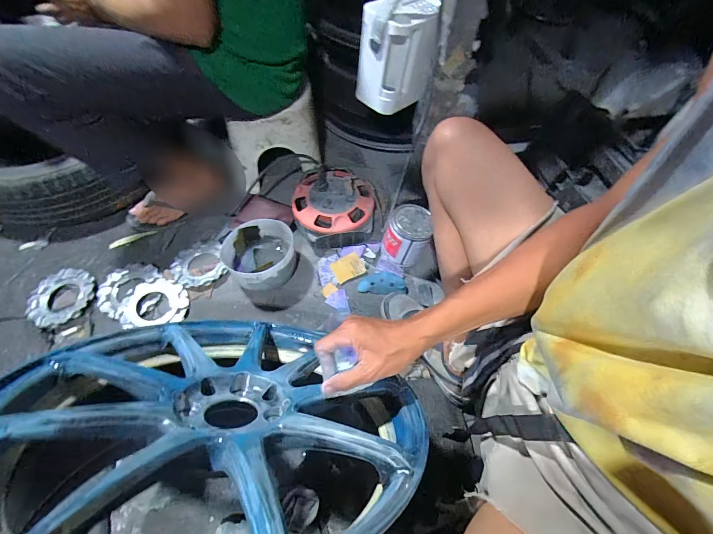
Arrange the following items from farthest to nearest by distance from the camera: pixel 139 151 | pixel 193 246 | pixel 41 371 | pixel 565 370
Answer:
pixel 193 246 → pixel 139 151 → pixel 41 371 → pixel 565 370

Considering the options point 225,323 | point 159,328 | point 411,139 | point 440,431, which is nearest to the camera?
point 159,328

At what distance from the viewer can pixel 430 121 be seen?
26.10 inches

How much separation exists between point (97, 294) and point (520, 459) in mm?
860

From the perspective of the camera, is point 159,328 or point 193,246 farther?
point 193,246

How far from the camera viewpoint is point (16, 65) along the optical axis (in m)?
0.478

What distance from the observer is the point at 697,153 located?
0.209 m

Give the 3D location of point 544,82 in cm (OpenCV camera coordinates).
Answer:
(60.0, -59.2, 104.8)

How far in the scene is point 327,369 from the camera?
0.400 m

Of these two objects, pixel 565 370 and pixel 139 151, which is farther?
pixel 139 151

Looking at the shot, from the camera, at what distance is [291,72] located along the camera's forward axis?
695 millimetres

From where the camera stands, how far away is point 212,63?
600 millimetres

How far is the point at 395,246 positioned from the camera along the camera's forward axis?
75.6cm

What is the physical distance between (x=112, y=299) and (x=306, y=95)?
0.641 metres

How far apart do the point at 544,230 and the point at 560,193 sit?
38.0 centimetres

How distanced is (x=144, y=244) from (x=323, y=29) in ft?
2.236

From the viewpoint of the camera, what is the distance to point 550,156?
2.392 ft

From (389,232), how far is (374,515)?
57.4cm

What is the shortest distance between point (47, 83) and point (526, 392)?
0.801 meters

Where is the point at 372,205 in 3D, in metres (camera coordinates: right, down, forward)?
(0.038, -0.149, 0.787)

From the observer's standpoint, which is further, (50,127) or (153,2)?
(50,127)

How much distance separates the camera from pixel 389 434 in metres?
0.392

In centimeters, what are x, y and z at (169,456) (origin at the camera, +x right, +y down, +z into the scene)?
(-15.4, 15.6, 26.9)
